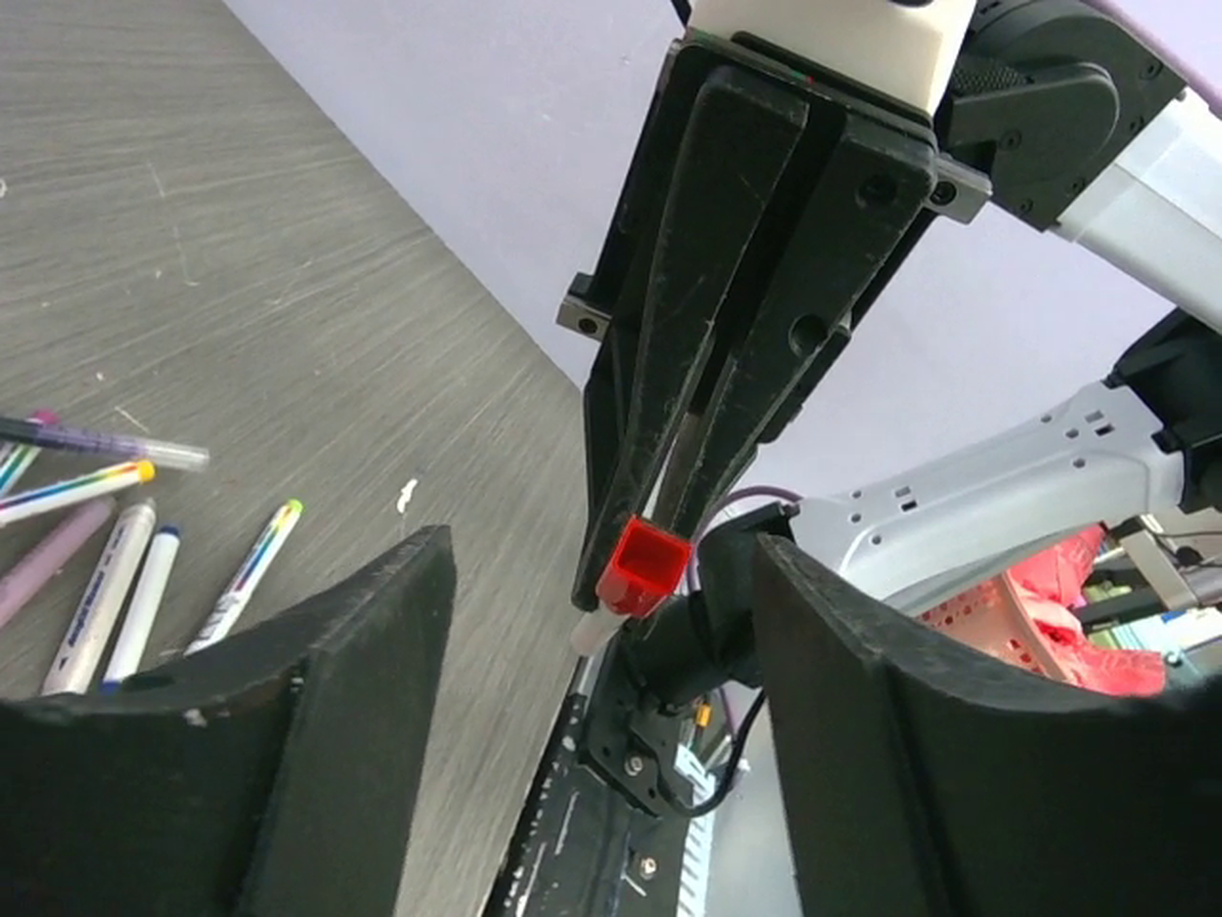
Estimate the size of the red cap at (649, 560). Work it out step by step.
Actual size: about 2.1 cm
Opposite edges: (624, 614), (663, 531)
Size in the image = sqrt((663 - 624)^2 + (614 - 531)^2) = 92 px
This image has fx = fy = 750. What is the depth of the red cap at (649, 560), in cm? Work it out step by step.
Depth = focal length * actual size / size in the image = 750 * 2.1 / 92 = 17.1 cm
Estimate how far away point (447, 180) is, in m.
0.693
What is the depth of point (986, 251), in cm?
62.7
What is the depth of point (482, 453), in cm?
52.7
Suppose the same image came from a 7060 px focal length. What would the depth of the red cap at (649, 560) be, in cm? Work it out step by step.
Depth = focal length * actual size / size in the image = 7060 * 2.1 / 92 = 161.2 cm
